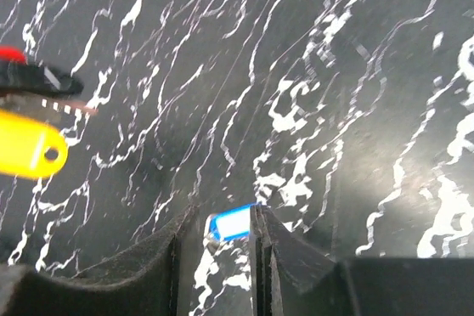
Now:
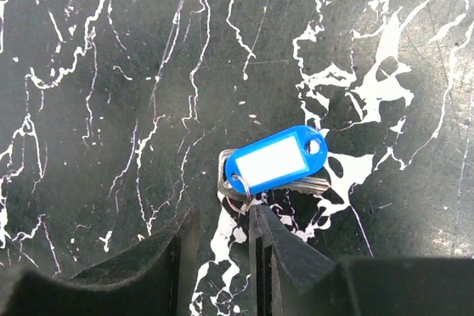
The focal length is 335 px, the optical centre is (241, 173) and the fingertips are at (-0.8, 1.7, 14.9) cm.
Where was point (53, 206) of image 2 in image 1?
[87, 244]
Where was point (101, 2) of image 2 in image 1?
[152, 124]
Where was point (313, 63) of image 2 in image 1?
[264, 171]
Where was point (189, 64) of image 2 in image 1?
[197, 164]
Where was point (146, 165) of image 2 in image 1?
[161, 220]
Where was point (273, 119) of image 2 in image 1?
[241, 199]
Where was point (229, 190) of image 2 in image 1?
[211, 238]
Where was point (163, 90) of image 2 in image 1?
[180, 176]
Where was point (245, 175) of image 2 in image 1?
[221, 230]
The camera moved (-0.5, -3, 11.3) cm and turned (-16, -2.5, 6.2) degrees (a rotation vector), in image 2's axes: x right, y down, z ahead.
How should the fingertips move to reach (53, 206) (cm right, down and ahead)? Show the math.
Same point in image 1: (87, 244)
Lens distortion: small
Without the rotation = (87, 244) rotated by (16, 2.5, -6.2) degrees = (111, 164)
Disparity in x = 111 − 53 = 58 px
Pixels from centre = 111 − 241 = -130 px
Depth = (focal length × move right − pixels from centre × move ahead) ÷ disparity = (335 × (-0.5) − (-130) × 11.3) ÷ 58 = (-167.5 − (-1469)) ÷ 58 = 1301.5 ÷ 58 = 22.4 cm
Right of the camera ≈ -12.7 cm
Down from the camera ≈ 2.3 cm
Offset = (right, down, depth) − fingertips = (-12.7, 2.3, 22.4) − (-0.8, 1.7, 14.9) = (-11.9, 0.6, 7.5) cm
Between the fingers? no
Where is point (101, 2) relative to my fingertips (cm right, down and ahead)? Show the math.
Same point in image 1: (152, 124)
Lens distortion: small
Without the rotation = (152, 124) rotated by (16, 2.5, -6.2) degrees = (151, 33)
Disparity in x = 151 − 101 = 50 px
Pixels from centre = 151 − 241 = -90 px
Depth = (focal length × move right − pixels from centre × move ahead) ÷ disparity = (335 × (-0.5) − (-90) × 11.3) ÷ 50 = (-167.5 − (-1017)) ÷ 50 = 849.5 ÷ 50 = 17.0 cm
Right of the camera ≈ -7.2 cm
Down from the camera ≈ -8.8 cm
Offset = (right, down, depth) − fingertips = (-7.2, -8.8, 17.0) − (-0.8, 1.7, 14.9) = (-6.4, -10.5, 2.1) cm
Between the fingers? no
